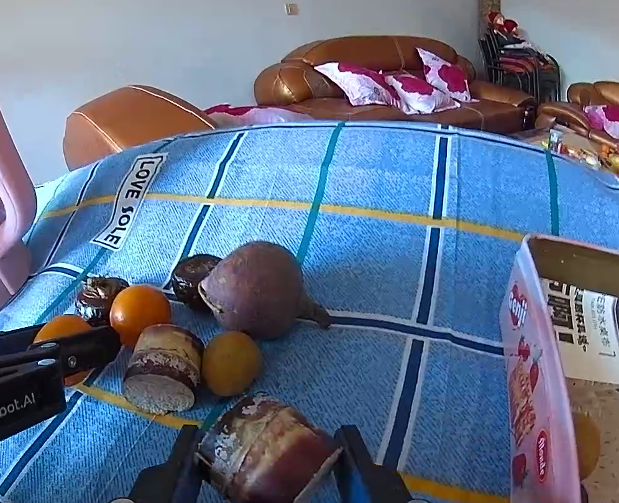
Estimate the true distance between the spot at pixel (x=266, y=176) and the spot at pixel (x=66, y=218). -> about 8.2 inches
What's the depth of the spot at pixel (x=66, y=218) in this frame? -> about 12.5 inches
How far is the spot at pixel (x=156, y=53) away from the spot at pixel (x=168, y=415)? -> about 90.0 inches
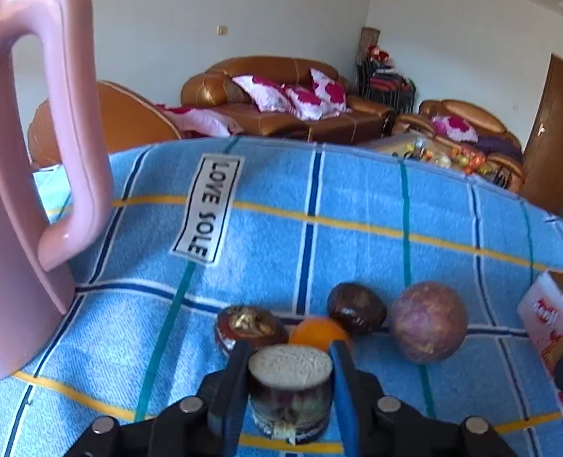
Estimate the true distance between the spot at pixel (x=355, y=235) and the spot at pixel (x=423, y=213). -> about 2.8 inches
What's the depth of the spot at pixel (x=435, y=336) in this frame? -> about 5.3 inches
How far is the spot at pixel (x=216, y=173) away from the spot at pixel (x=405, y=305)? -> about 6.7 inches
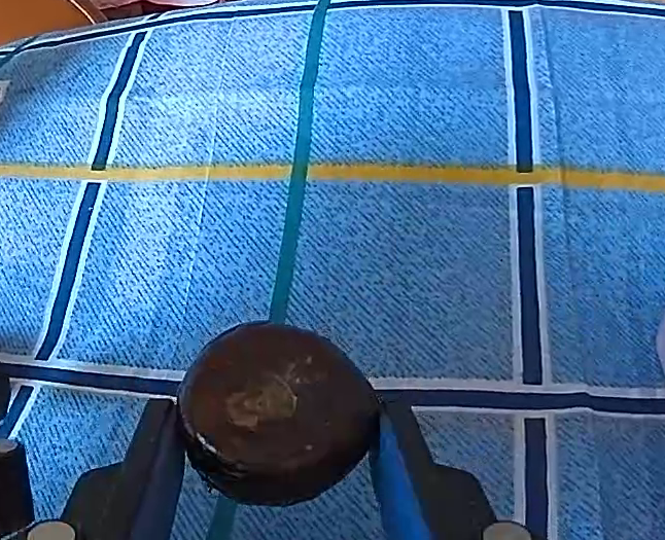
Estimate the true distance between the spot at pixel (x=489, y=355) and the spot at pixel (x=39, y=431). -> about 5.4 inches
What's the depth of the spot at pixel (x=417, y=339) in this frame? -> about 7.3 inches
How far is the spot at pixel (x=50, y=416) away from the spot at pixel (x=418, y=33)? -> about 7.4 inches
